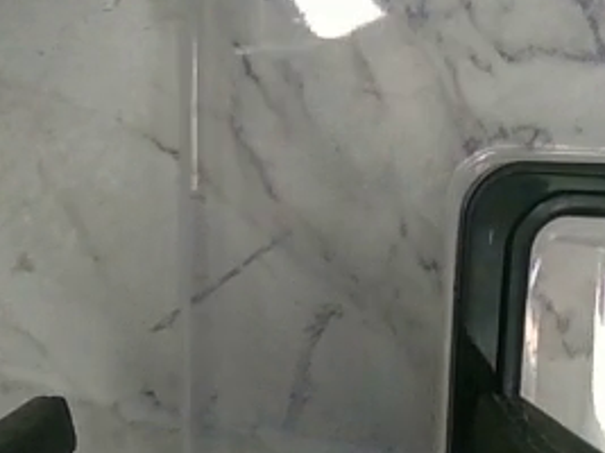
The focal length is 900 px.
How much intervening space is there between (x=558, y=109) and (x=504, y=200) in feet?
0.096

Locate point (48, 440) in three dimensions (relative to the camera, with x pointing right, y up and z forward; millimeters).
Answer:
(-39, -33, 135)

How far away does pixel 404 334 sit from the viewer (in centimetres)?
17.0

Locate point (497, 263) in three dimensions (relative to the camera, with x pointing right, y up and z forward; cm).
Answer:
(3.3, -0.6, 14.9)

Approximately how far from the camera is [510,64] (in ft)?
0.541

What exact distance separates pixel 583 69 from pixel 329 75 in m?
0.046

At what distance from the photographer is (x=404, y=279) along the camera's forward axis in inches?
6.65

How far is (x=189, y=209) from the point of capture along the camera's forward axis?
167 millimetres

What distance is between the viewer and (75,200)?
0.167 meters

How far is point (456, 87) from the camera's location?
0.165 metres

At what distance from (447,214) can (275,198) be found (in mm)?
32

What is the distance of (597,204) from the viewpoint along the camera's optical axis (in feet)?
0.477

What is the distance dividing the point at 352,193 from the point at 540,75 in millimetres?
40

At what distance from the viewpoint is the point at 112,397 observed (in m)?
0.171

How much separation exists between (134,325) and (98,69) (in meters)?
0.048

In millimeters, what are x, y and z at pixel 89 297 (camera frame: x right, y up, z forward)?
(-40, -14, 169)

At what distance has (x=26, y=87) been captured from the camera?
16.5 centimetres

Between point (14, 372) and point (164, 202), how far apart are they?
0.145 feet
